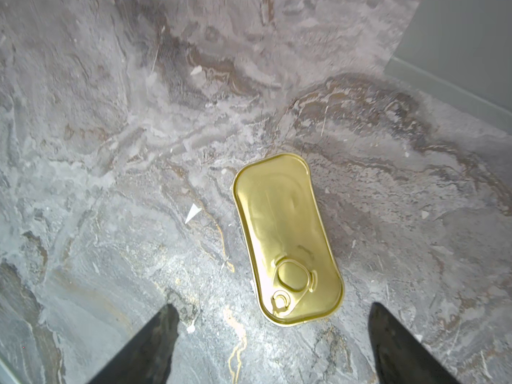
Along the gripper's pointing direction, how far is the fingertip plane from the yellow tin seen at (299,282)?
4.8 centimetres.
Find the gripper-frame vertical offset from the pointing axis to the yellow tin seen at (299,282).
Move 3.8 centimetres down.
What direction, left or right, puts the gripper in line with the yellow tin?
My answer: right.
